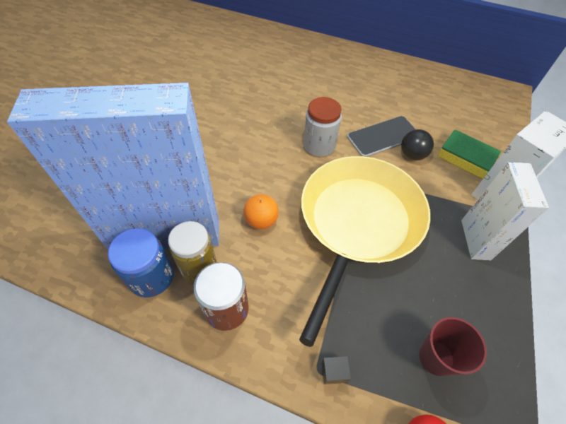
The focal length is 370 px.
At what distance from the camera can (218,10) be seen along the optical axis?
1.144 metres

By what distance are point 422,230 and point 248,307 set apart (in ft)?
1.122

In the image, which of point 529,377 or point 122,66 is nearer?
point 529,377

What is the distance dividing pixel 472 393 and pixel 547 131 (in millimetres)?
447

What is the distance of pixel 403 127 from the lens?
87.0 cm

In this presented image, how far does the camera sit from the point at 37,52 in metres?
1.006

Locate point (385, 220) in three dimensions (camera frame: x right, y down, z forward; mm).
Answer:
(201, 16, 731)

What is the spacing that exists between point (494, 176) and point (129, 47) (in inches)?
37.95

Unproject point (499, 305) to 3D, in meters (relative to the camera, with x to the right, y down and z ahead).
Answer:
(0.374, 0.162, 0.644)

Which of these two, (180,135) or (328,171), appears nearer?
(180,135)

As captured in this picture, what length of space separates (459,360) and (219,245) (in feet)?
1.444

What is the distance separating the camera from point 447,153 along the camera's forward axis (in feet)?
2.661

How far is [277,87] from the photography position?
3.120 feet

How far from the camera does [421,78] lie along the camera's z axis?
984mm

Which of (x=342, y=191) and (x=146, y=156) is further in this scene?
(x=342, y=191)

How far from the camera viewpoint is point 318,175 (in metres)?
0.745

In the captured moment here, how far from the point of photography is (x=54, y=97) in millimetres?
437

